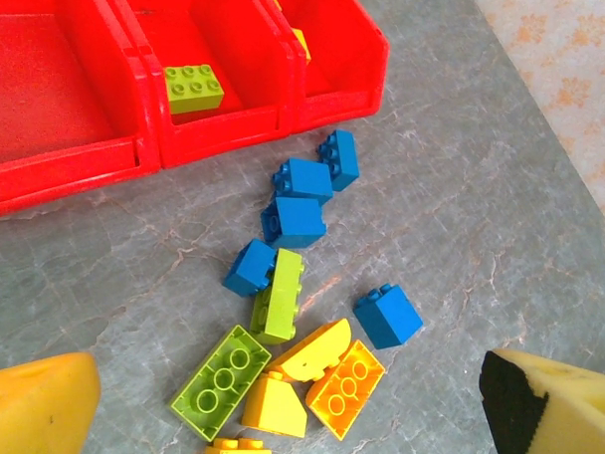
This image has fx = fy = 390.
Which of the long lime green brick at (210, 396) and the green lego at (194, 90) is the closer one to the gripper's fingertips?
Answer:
the long lime green brick
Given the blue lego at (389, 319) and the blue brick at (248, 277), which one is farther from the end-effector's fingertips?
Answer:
the blue lego
